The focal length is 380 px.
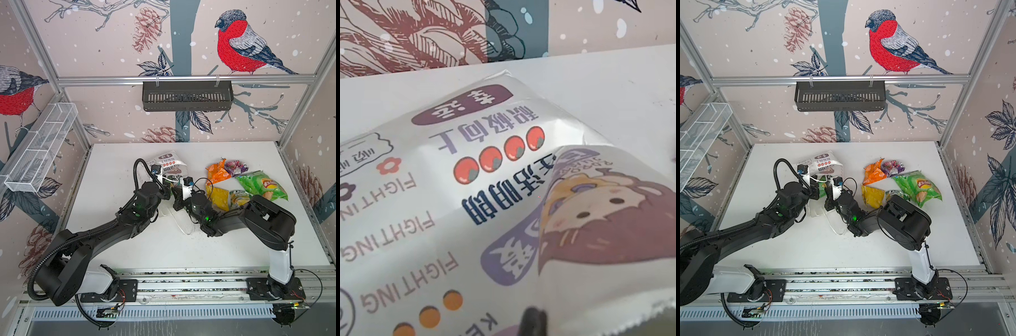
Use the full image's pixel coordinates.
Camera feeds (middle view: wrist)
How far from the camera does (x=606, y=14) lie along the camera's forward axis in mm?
514

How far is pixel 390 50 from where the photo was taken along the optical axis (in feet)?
1.598

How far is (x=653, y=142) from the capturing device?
0.415 metres

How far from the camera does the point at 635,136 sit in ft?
1.383

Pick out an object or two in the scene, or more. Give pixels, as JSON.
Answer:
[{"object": "paper bag", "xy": [412, 216]}]

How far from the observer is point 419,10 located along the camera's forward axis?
0.461 m

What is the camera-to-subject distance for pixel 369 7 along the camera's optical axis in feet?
1.466

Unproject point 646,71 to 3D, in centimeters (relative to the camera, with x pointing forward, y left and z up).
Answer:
(50.2, -19.0, 12.5)

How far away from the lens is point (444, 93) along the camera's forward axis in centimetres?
46.6

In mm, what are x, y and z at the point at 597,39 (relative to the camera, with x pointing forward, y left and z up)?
(537, -132, 177)

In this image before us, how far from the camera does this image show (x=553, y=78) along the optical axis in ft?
1.604
